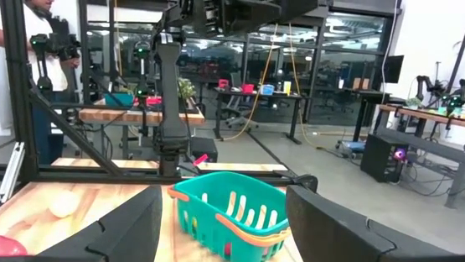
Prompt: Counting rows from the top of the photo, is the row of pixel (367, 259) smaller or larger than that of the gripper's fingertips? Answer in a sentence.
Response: The row number is larger for pixel (367, 259).

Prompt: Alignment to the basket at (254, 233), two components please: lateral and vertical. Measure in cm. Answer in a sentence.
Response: To center the basket at (254, 233) on the tool axis, the gripper moves 6.1 cm right and 21.1 cm down.

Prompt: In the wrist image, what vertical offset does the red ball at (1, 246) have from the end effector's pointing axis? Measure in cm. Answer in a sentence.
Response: For the arm to point straight at the red ball at (1, 246), its up/down shift in the gripper's own frame is 21.1 cm down.

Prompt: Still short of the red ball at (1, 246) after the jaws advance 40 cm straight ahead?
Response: No

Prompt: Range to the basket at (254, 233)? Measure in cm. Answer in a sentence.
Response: The depth at the basket at (254, 233) is 41.7 cm.

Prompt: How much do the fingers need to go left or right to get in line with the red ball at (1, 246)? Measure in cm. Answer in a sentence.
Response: The left/right displacement of the red ball at (1, 246) relative to the tool tip is 30.9 cm left.

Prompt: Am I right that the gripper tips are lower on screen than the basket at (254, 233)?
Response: No.

